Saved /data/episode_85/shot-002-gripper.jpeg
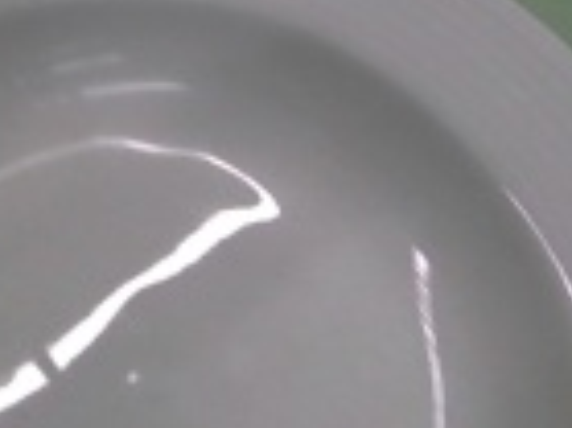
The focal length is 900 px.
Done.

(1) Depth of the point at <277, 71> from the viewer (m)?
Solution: 0.189
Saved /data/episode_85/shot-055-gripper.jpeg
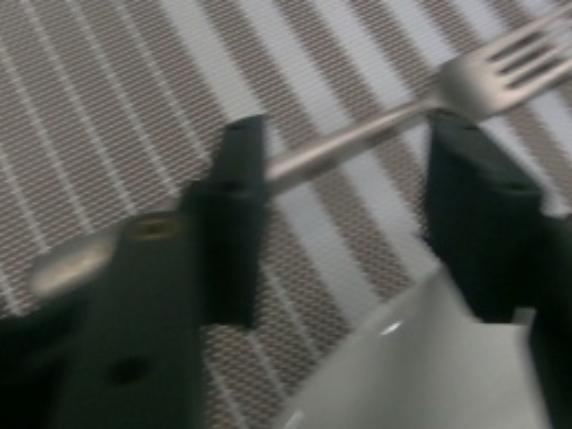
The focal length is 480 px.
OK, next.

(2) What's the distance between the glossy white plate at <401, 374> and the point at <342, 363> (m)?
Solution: 0.014
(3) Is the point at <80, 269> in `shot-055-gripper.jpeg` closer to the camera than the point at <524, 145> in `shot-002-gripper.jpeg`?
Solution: Yes.
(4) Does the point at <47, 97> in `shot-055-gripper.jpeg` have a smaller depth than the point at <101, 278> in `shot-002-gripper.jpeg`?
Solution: Yes.
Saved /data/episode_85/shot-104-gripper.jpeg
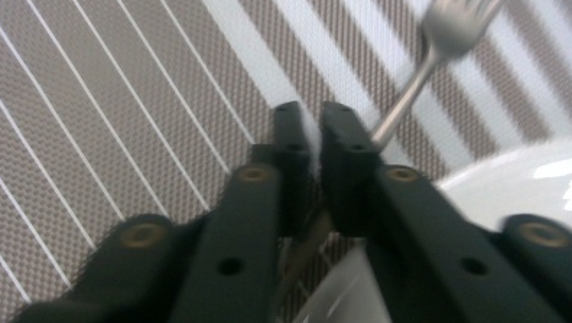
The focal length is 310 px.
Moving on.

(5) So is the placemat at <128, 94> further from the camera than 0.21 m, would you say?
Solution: No.
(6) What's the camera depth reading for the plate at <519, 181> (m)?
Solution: 0.086
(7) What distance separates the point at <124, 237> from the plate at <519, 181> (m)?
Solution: 0.100
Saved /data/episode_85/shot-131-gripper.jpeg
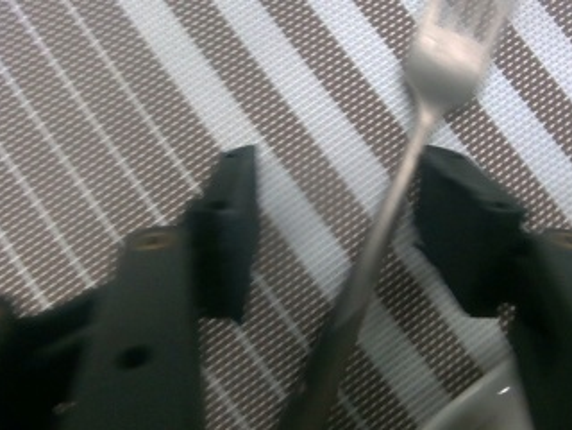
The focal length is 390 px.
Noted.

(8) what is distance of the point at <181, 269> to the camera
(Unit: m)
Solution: 0.070
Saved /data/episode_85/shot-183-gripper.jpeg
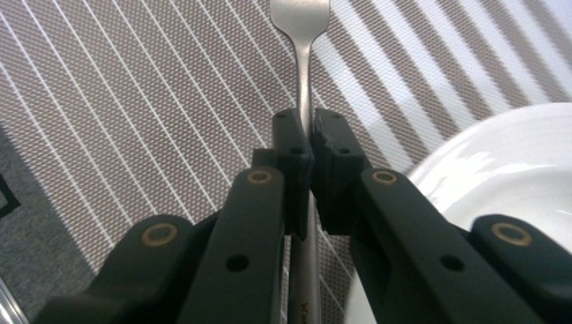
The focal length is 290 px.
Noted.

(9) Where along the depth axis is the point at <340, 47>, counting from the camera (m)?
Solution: 0.160
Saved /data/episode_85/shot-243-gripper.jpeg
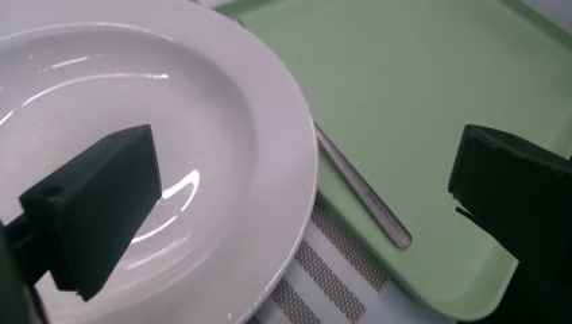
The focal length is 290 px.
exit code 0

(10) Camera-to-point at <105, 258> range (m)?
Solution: 0.065
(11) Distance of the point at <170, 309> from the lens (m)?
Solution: 0.111
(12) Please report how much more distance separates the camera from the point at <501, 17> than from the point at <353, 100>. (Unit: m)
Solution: 0.122
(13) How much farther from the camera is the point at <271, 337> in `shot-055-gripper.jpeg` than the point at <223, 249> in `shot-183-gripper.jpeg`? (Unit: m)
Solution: 0.076
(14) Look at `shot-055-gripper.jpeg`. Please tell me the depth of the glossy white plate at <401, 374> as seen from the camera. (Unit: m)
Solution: 0.101
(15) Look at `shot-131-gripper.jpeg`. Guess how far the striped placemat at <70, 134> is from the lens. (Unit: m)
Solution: 0.114
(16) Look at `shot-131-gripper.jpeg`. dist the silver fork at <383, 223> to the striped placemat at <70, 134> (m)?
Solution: 0.091
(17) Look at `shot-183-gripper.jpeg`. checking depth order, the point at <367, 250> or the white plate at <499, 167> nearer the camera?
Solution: point at <367, 250>
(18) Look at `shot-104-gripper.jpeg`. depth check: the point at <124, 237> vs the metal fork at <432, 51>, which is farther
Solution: metal fork at <432, 51>
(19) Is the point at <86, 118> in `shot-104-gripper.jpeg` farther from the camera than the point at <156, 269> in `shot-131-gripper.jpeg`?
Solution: Yes.
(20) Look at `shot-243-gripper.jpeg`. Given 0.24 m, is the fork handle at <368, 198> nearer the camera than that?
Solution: Yes.
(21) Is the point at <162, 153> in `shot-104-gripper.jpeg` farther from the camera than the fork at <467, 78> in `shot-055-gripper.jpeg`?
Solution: No.
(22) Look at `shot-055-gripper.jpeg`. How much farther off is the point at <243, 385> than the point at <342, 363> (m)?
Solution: 0.032
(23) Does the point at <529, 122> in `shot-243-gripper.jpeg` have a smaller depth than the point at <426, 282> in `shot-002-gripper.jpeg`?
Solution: No.
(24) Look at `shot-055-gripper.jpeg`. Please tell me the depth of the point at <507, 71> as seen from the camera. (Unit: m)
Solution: 0.157
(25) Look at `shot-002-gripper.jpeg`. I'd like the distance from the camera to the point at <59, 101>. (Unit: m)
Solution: 0.179
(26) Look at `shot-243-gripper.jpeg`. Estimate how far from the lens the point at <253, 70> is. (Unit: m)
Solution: 0.176
